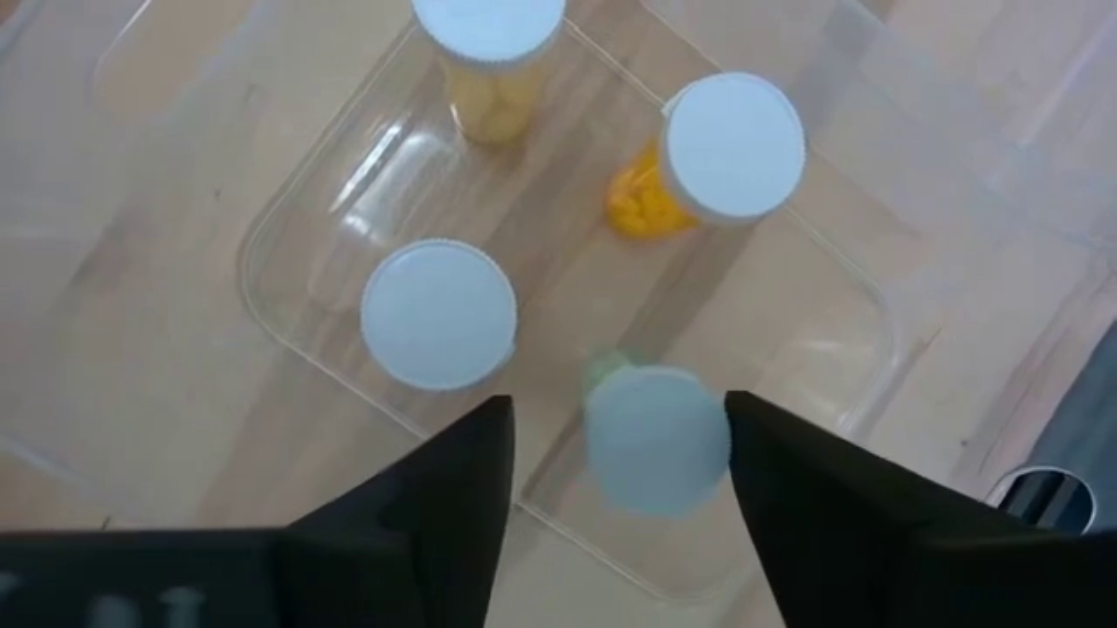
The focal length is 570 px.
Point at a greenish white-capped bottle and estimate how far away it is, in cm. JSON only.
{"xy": [655, 435], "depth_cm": 10.3}
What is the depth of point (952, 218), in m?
0.179
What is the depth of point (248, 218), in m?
0.152
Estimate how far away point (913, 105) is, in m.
0.175
